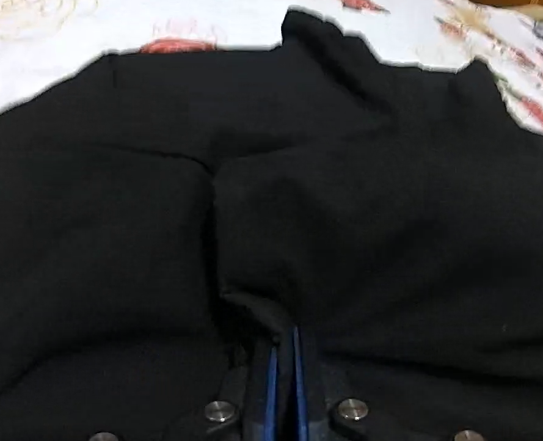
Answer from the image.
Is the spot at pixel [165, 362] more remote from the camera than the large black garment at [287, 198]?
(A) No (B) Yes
A
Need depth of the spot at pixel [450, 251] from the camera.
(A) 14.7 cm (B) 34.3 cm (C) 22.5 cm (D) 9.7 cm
A
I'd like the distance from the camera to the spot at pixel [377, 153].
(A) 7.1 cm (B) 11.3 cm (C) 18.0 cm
C
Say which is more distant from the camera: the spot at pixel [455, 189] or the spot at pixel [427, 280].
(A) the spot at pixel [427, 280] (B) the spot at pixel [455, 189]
B
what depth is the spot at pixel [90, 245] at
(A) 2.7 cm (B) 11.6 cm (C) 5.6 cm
B
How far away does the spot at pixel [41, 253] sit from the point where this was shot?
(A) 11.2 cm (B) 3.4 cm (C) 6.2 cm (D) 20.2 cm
A
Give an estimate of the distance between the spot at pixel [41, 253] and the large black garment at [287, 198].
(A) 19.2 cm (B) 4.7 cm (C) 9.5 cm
C
